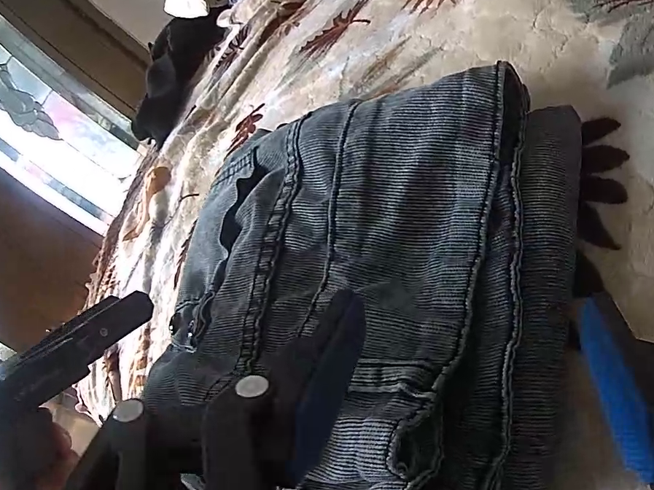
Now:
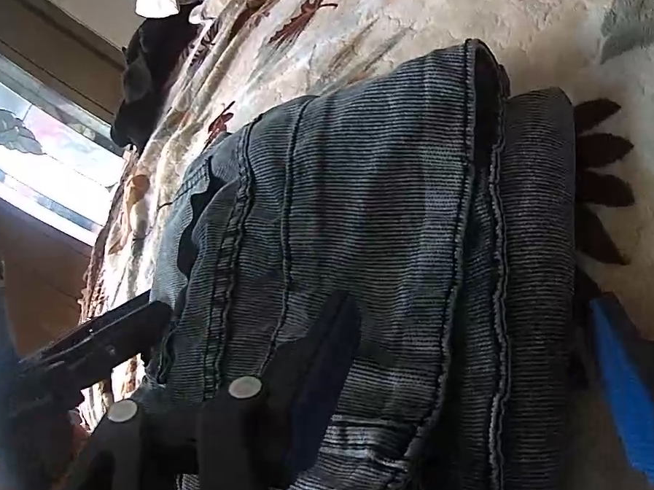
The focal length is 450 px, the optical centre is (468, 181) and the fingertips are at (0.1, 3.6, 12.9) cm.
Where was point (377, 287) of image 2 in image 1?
[410, 260]
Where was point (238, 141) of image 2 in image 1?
[288, 133]
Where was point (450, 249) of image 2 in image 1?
[476, 228]
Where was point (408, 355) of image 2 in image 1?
[437, 312]
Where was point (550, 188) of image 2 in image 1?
[559, 184]
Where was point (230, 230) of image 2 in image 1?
[277, 209]
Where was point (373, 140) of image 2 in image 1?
[416, 138]
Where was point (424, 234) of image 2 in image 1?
[454, 216]
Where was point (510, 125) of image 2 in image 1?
[529, 133]
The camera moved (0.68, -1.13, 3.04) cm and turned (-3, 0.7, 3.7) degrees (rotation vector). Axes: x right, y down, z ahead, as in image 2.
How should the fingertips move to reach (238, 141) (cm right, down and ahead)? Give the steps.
Match in image 1: (288, 133)
Lens distortion: too large to triangulate
Depth by eye: about 18.2 cm
Right of the camera: about -10.3 cm
Down from the camera: about -1.8 cm
Offset = (right, down, depth) - fingertips = (-10.3, -1.8, 18.2) - (0.1, 3.6, 12.9) = (-10.4, -5.4, 5.3) cm
Would closing now pinch that exact spot? no
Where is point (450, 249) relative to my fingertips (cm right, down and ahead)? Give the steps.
Match in image 1: (476, 228)
Lens distortion: small
With the camera's turn undone = (476, 228) rotated by (3, -0.7, -3.7) degrees = (473, 204)
Shift in y = 204 - 249 = -45 px
Pixels from centre = 204 - 181 = 23 px
Depth = (focal length * move down - pixels from centre * move ahead) / shift = (450 * (-1.13) - 23 * 3.04) / (-45) = (-508.5 - 69.92) / (-45) = -578.42 / (-45) = 12.9 cm
Right of the camera = (x - centre x) * depth / focal length = (450 - 468) * 12.9 / 450 = -0.5 cm
Down from the camera = (y - centre y) * depth / focal length = (249 - 181) * 12.9 / 450 = 1.9 cm
Offset = (right, down, depth) - fingertips = (-0.5, 1.9, 12.9) - (0.1, 3.6, 12.9) = (-0.6, -1.7, 0.0) cm
Would closing now pinch that exact spot? maybe
